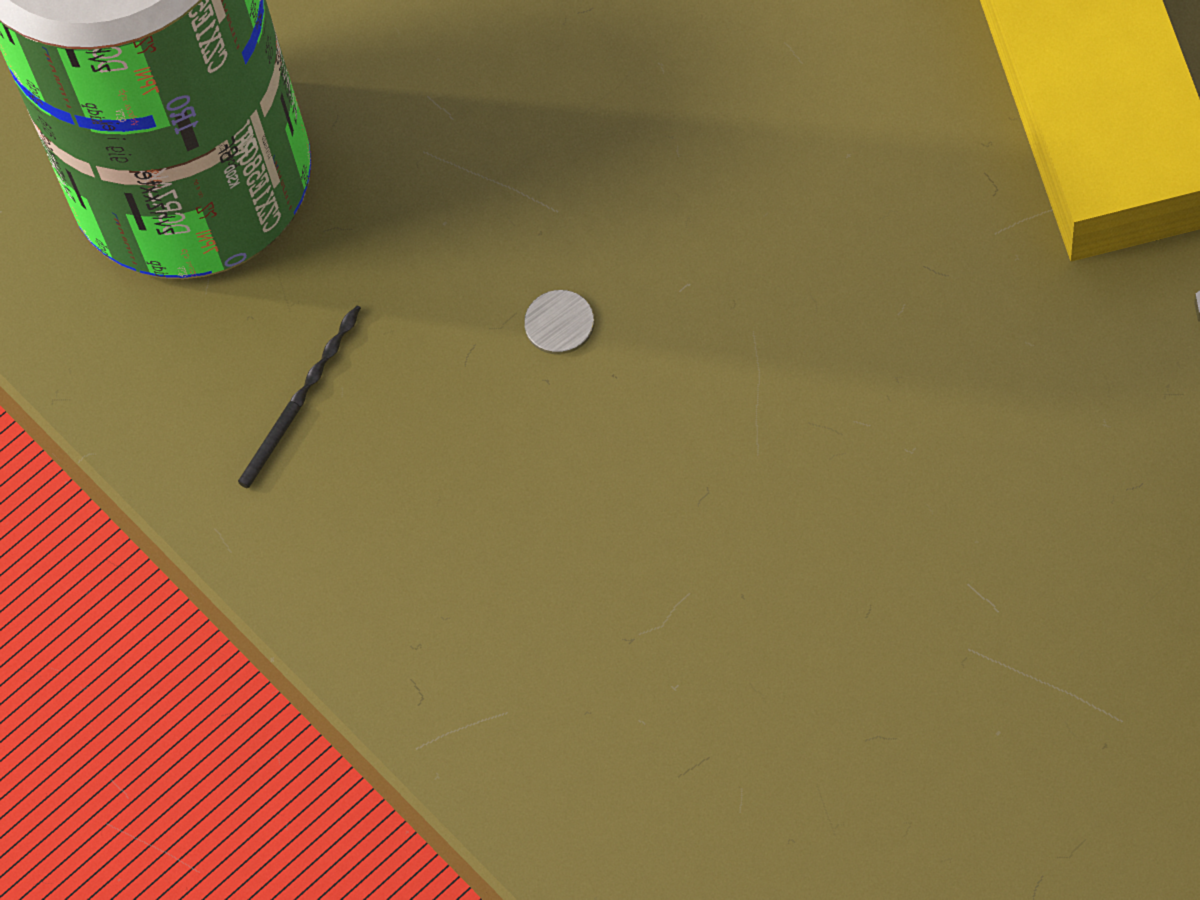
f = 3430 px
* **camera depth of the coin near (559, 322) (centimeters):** 89.4
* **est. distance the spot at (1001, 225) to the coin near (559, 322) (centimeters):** 11.9
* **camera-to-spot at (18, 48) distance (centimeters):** 81.7
